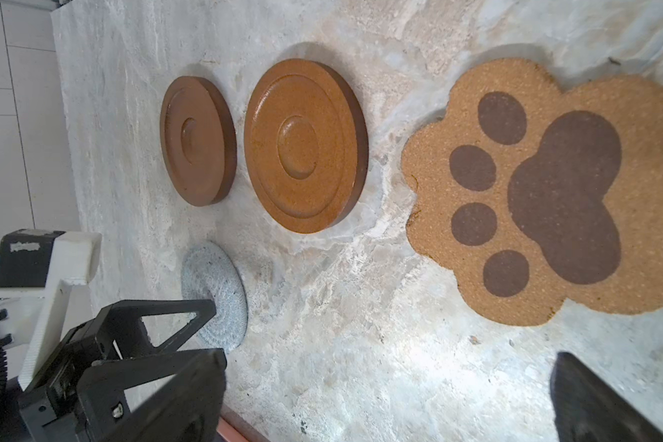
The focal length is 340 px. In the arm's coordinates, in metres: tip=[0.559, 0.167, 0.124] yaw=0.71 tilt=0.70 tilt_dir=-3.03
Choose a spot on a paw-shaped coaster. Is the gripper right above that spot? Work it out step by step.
Paw-shaped coaster: at (547, 178)
Spot straight below the gripper: (478, 270)
Gap right in the image ≈ 0.030 m
Gap up in the image ≈ 0.044 m
Image right, in the arm's axes = (cos(yaw), sin(yaw)) = (cos(0.71), sin(0.71)) = (0.758, 0.652)
Image up, in the arm's axes = (-sin(yaw), cos(yaw)) = (-0.652, 0.758)
Move = gap right * image right + gap up * image up = 0.030 * (0.758, 0.652) + 0.044 * (-0.652, 0.758) = (-0.006, 0.053) m
Goal = tip + move = (0.559, 0.167) + (-0.006, 0.053) = (0.553, 0.220) m
Length of the move = sqrt((-0.006)^2 + 0.053^2) = 0.053 m
Lined up (within 0.02 m)? 0.053 >= 0.02, so no
